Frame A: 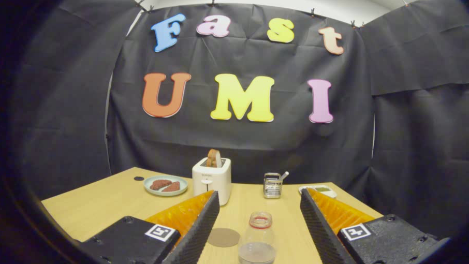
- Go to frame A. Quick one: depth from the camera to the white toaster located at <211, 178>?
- About 0.546 m.
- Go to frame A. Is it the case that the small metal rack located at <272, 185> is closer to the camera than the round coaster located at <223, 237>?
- Nope.
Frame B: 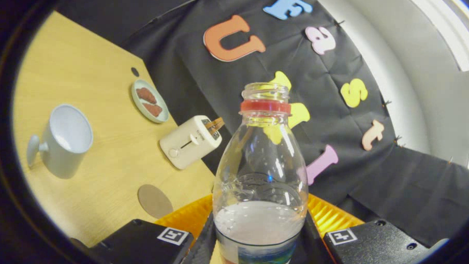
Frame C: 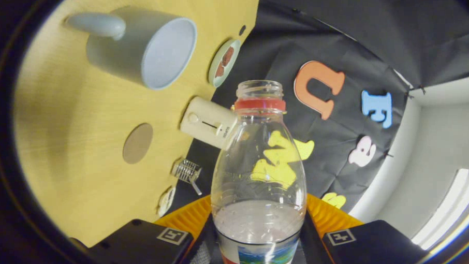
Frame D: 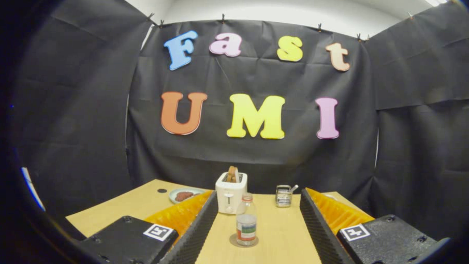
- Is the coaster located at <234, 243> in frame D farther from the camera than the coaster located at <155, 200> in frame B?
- Yep.
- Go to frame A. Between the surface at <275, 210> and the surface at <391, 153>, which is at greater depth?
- The surface at <391, 153>.
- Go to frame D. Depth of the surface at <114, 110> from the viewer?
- About 0.931 m.
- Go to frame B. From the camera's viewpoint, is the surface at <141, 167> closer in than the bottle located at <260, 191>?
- Nope.
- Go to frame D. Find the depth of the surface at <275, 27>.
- About 1.061 m.
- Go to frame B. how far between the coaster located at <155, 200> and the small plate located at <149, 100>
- About 0.459 m.
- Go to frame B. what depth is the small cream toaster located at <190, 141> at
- About 0.498 m.
